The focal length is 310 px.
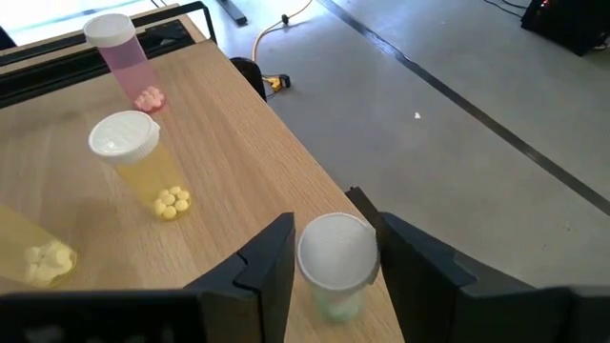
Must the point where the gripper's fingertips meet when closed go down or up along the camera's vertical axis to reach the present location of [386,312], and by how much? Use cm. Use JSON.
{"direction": "down", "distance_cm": 4.8}

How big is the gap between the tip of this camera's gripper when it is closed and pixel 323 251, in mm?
14

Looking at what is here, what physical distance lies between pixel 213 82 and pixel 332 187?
131 millimetres

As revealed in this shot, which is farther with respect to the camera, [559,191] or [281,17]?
[281,17]

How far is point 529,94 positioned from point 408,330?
81.08 inches

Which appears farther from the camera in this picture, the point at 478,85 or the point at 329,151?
the point at 478,85

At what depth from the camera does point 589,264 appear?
1158 millimetres

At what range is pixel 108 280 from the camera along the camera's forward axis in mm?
154

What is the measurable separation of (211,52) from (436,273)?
0.847ft

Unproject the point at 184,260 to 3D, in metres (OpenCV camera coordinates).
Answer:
(-0.066, 0.046, 0.160)

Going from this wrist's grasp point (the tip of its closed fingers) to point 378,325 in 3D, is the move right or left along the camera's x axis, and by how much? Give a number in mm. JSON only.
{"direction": "right", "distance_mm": 21}

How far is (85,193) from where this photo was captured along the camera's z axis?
0.597 ft

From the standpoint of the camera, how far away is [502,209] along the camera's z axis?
4.234 ft

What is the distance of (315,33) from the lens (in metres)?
2.042

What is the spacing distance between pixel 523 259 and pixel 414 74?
112.0cm

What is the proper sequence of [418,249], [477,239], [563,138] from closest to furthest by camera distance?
[418,249]
[477,239]
[563,138]

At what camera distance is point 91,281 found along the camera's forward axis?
0.153 metres

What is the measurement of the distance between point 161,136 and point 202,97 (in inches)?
1.72

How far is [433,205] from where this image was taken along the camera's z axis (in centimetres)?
130.3

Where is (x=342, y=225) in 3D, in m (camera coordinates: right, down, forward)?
(0.010, 0.018, 0.102)

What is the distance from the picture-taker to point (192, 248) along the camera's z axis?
0.538 feet

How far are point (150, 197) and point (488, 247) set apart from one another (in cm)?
132.4

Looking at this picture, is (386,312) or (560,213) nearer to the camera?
(386,312)

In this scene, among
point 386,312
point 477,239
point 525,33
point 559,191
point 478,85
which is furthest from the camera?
point 525,33

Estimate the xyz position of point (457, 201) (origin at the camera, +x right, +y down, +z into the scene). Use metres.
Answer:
(0.621, 0.127, 1.312)

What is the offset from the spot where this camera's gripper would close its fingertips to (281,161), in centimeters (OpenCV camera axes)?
(-2.9, -2.5, 8.8)

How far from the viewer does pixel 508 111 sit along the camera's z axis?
1.620m
